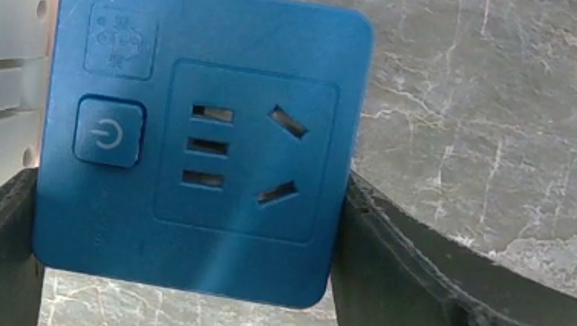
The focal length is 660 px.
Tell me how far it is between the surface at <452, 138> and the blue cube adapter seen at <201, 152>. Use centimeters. 11.3
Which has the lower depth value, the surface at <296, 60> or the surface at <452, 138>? surface at <296, 60>
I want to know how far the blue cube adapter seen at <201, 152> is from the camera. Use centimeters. 12.3
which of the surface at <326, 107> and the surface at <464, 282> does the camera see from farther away surface at <326, 107>
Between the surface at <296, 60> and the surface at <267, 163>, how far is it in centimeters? 2.0
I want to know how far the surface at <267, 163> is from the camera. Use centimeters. 12.5
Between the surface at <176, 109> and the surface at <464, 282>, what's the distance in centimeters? 5.9
